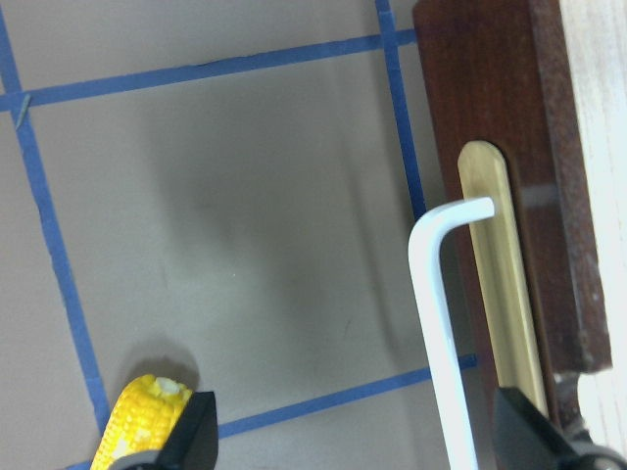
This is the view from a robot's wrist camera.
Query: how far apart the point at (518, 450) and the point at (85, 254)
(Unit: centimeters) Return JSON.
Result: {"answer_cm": 26.2}
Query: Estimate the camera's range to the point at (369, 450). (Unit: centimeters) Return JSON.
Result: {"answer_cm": 32.9}
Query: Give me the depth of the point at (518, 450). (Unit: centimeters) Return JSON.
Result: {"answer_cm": 12.7}
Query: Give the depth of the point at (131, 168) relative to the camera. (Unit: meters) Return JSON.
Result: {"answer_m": 0.288}
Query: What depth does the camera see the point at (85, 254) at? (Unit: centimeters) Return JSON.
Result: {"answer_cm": 28.7}
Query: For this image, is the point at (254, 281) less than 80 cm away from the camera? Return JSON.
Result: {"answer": true}
